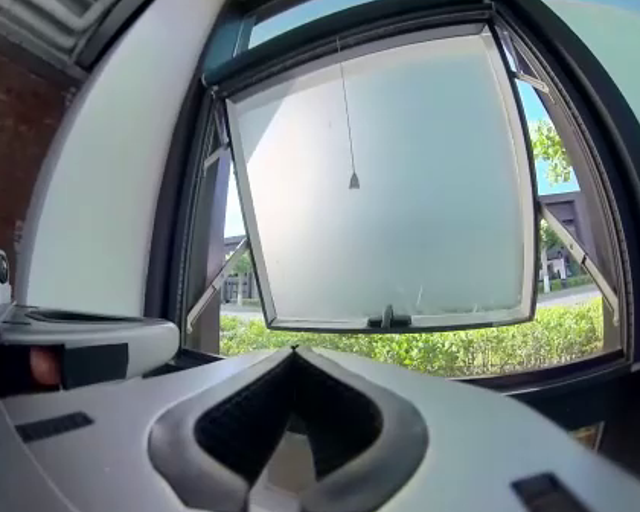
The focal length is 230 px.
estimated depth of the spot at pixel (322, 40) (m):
0.44
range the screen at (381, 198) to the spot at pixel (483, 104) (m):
0.37
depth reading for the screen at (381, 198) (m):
0.59
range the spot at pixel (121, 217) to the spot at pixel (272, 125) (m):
0.48
